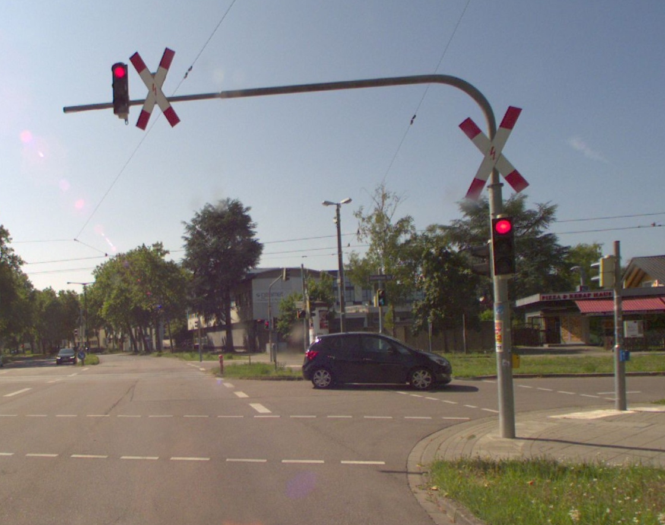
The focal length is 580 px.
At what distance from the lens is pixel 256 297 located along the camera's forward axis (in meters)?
66.6

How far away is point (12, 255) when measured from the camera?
5654 centimetres

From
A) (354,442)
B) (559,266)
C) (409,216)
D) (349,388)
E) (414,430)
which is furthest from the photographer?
(559,266)

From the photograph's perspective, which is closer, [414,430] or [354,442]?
[354,442]

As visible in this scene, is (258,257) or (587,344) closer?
(587,344)

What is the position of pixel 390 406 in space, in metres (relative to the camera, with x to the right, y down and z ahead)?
(1.17, 3.01, 12.67)

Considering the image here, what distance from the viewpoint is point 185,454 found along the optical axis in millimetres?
7234

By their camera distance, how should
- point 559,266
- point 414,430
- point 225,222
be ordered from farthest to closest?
point 559,266
point 225,222
point 414,430

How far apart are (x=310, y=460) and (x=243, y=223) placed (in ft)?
199

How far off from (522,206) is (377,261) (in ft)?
99.0

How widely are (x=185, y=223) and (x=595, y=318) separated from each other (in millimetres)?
41897

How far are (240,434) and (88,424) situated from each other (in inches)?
123

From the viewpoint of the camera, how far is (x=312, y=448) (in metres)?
7.83

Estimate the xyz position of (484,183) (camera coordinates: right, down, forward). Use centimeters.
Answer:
(208, -111, 952)

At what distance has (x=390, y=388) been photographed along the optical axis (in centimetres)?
1655

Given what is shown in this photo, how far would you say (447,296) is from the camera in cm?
4568

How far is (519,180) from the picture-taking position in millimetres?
9366

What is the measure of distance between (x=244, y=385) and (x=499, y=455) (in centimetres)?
1153

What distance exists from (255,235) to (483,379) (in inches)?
2095

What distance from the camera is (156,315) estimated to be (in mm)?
69100

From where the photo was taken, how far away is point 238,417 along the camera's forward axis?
35.1 ft

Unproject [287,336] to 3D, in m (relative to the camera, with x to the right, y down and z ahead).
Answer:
(-4.53, 7.09, 57.14)

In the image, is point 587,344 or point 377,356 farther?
point 587,344
